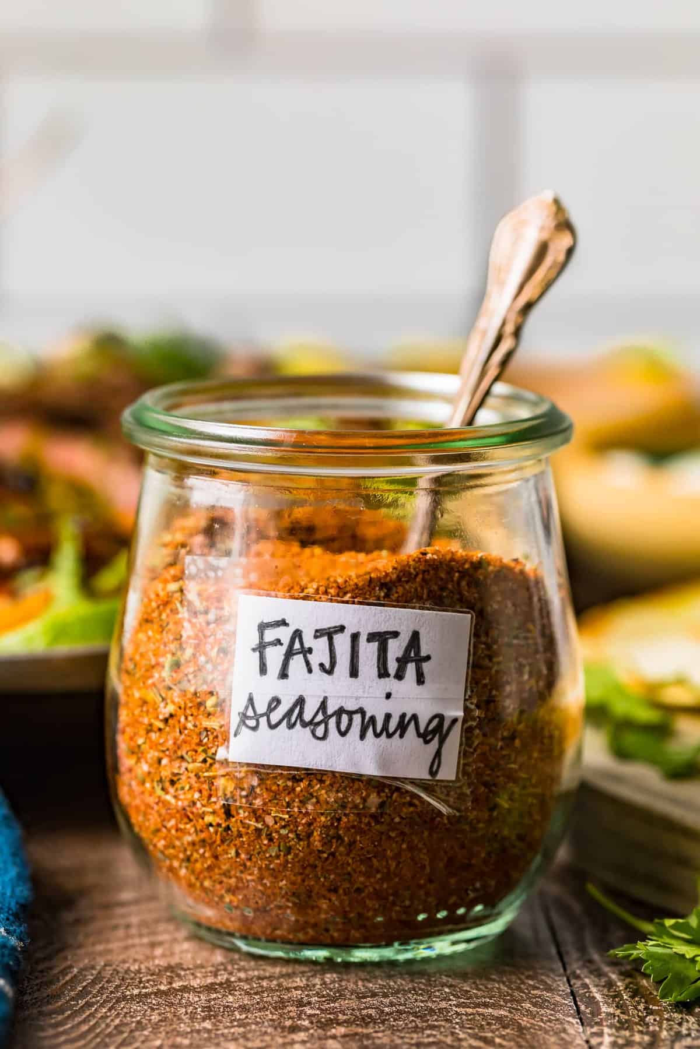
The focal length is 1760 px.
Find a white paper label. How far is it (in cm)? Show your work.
Location: (350, 686)
Edge pixels: (234, 676), (463, 697)
Span in the image = √((463 − 234)² + (697 − 676)²) = 230 px
Physical span ≈ 3.2 cm
Depth = focal length × physical span ÷ span in the image = 1760 × 3.2 ÷ 230 = 24.5 cm
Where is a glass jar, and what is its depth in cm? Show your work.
Location: (346, 663)
Edge pixels: (338, 377), (350, 957)
Span in the image = √((350 − 338)² + (957 − 377)²) = 580 px
Physical span ≈ 8.3 cm
Depth = focal length × physical span ÷ span in the image = 1760 × 8.3 ÷ 580 = 25.2 cm
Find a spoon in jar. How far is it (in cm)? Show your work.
Location: (501, 322)
Edge pixels: (406, 552), (551, 193)
Span in the image = √((551 − 406)² + (552 − 193)²) = 387 px
Physical span ≈ 5.9 cm
Depth = focal length × physical span ÷ span in the image = 1760 × 5.9 ÷ 387 = 26.8 cm
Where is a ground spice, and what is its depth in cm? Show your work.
Location: (334, 815)
Edge pixels: (126, 651), (545, 831)
Span in the image = √((545 − 126)² + (831 − 651)²) = 456 px
Physical span ≈ 6.5 cm
Depth = focal length × physical span ÷ span in the image = 1760 × 6.5 ÷ 456 = 25.1 cm
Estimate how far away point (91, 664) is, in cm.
29.9
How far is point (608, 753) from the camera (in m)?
0.307
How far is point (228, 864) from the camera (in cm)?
25.3
